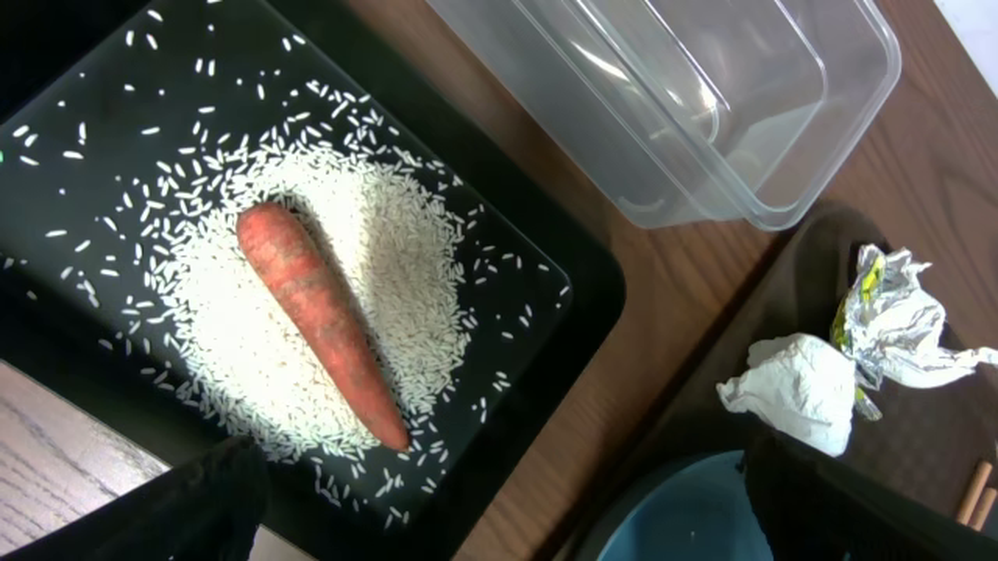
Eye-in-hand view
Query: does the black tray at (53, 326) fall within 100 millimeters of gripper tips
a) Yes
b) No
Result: b) No
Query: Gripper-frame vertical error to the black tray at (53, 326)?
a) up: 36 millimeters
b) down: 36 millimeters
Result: b) down: 36 millimeters
